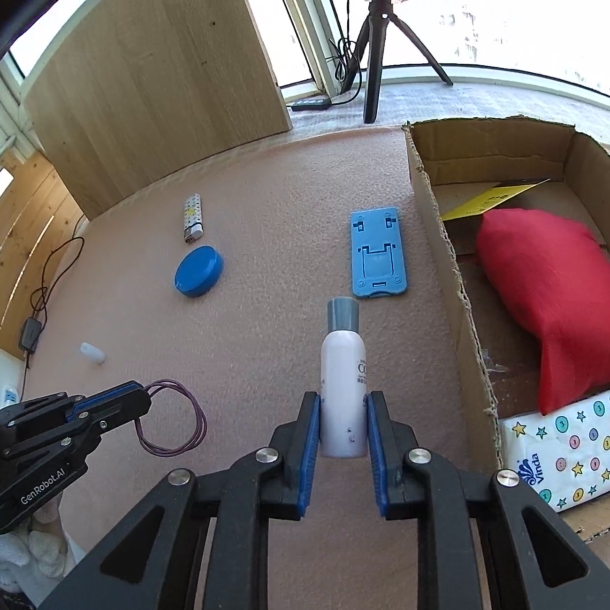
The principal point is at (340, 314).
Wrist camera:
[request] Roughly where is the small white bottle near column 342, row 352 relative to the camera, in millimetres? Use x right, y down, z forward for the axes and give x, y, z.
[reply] (0, 11, 121)
